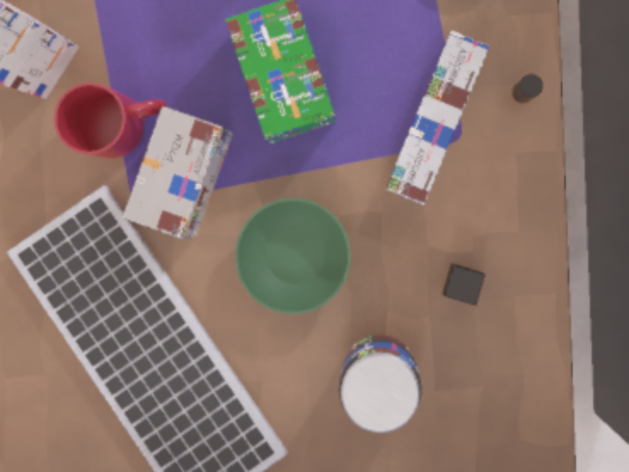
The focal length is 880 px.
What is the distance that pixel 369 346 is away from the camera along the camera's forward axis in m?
0.906

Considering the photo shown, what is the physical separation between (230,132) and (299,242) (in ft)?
0.471

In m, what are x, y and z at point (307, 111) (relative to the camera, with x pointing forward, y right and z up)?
(0.918, -0.007, 0.130)

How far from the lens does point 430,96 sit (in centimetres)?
93.7

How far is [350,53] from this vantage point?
97.9cm

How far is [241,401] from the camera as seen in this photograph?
984 mm

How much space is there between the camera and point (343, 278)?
0.949 m

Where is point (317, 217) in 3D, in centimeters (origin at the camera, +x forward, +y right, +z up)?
(96.9, 0.4, 2.1)

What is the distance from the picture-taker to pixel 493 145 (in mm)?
971

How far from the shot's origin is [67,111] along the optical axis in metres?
0.953

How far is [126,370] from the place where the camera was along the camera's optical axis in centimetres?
98.9

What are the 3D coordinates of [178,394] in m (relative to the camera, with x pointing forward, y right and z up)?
(0.989, -0.148, -0.172)

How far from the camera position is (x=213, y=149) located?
0.919 metres
